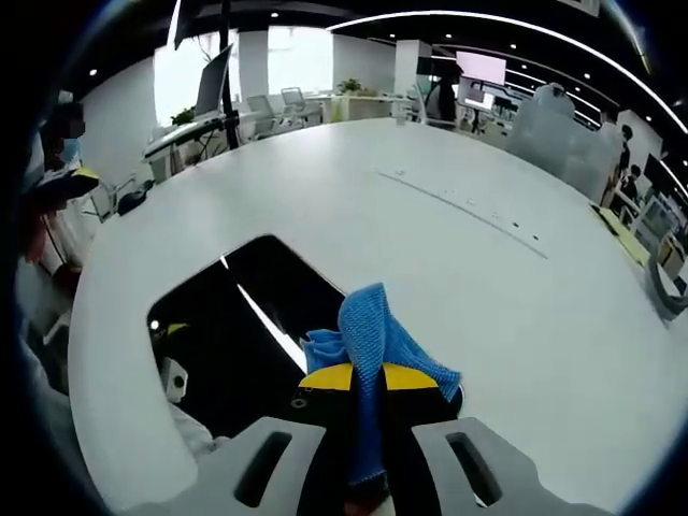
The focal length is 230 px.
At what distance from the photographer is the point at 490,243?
0.746ft

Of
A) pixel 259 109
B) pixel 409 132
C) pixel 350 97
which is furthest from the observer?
pixel 350 97

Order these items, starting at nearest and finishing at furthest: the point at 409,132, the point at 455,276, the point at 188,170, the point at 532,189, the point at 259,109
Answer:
the point at 455,276 < the point at 532,189 < the point at 188,170 < the point at 409,132 < the point at 259,109

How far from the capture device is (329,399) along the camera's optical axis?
7.4 cm

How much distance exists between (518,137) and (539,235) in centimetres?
70.9

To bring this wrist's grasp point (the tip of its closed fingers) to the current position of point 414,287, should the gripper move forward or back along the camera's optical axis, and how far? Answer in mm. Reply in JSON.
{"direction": "forward", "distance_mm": 55}

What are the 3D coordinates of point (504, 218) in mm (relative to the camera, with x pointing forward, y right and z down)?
(270, 210, -64)

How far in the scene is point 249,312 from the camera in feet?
0.512

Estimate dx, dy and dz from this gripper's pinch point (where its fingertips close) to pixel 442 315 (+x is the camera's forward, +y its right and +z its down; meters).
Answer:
(0.035, 0.054, -0.016)

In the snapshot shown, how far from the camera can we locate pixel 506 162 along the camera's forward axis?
50.6 centimetres

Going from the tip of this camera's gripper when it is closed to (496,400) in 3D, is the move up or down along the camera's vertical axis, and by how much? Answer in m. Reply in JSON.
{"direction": "down", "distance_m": 0.036}

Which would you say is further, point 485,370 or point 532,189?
point 532,189

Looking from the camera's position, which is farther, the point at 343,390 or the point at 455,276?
the point at 455,276

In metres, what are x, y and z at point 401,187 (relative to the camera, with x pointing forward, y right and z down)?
(0.317, 0.065, -0.112)

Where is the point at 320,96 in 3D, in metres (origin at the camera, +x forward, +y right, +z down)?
(3.638, -0.739, -3.393)

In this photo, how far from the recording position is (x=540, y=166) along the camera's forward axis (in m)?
0.598

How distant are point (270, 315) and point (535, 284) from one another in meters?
0.253

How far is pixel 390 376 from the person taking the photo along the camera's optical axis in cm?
9.1

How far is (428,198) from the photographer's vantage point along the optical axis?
0.972ft

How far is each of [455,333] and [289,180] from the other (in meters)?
0.318

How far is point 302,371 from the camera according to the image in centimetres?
12.7

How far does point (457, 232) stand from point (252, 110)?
117.02 inches

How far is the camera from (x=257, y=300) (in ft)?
0.538

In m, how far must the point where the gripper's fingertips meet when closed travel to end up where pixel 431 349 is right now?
0.042

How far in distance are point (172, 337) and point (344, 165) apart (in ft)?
1.207

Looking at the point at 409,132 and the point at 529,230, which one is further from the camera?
the point at 409,132

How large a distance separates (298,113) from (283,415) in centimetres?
419.8
